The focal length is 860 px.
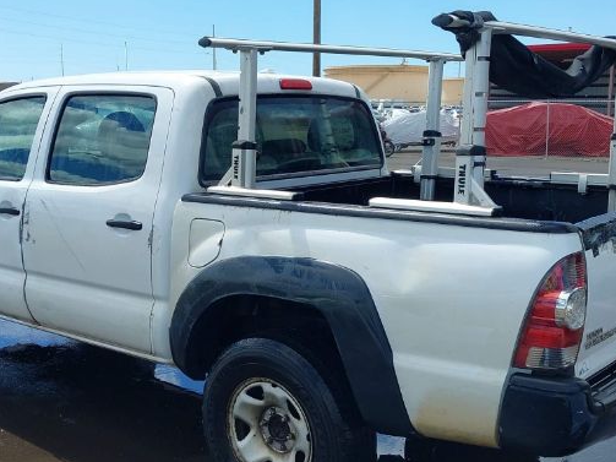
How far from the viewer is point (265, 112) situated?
452 centimetres

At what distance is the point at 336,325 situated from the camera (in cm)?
329

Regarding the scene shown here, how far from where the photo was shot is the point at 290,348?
3505 millimetres

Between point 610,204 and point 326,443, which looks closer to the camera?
point 326,443

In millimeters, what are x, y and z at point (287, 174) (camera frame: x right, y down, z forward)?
(-113, -303, 4622)

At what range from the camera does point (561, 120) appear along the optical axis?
24962mm

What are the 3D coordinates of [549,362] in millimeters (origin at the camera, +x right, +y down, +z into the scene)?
(832, 452, 2958)

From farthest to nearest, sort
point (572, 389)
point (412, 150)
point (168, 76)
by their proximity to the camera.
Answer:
point (412, 150), point (168, 76), point (572, 389)

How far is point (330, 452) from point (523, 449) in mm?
771

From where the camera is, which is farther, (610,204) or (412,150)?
(412,150)

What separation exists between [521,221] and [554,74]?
123 cm

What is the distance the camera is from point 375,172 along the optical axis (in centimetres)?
527

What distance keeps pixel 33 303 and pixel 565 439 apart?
9.40ft

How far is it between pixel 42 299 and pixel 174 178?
1.13 metres

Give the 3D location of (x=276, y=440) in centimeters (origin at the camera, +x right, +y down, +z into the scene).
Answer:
(-14, 90, 368)

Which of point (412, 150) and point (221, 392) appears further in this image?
point (412, 150)

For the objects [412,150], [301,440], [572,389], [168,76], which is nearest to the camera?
[572,389]

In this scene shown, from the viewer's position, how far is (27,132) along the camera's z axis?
15.5 feet

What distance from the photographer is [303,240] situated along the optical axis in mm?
3424

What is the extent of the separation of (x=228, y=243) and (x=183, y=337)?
19.2 inches

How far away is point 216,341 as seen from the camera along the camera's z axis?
12.9ft

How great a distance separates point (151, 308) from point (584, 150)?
74.7ft

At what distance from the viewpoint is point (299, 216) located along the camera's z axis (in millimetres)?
3456
